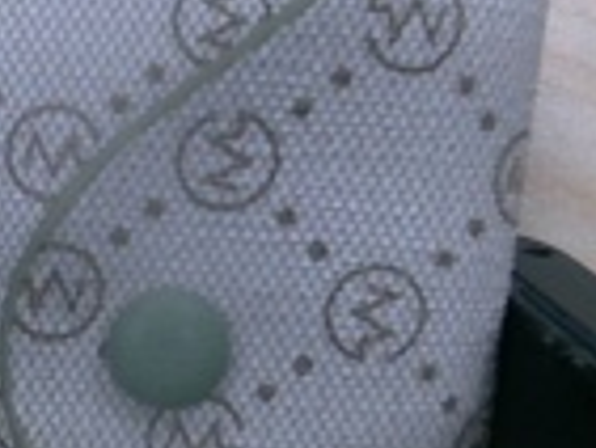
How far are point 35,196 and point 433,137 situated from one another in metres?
0.03

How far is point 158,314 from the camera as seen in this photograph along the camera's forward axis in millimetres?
66

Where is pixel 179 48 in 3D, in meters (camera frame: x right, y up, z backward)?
(-0.009, 0.013, -0.067)

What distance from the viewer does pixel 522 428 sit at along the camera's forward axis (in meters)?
0.08

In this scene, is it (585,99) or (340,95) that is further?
(585,99)

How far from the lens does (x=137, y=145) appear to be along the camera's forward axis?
0.07 m

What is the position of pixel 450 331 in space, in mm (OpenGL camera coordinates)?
(11, -8, -74)

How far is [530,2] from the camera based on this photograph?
72 millimetres

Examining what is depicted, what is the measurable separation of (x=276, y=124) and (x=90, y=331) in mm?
20

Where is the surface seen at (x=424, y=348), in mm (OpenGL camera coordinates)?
(9, -9, -73)

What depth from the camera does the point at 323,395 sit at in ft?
0.23

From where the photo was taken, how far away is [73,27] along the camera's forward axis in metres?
0.07

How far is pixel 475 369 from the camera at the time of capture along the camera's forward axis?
0.08m

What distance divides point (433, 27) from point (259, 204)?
0.057 ft

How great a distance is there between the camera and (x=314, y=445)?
0.07 metres

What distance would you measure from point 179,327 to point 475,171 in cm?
2.5

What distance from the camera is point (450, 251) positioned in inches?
2.85

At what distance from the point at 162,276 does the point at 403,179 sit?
0.02m

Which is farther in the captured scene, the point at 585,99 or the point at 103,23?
the point at 585,99

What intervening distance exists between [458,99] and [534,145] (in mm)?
42
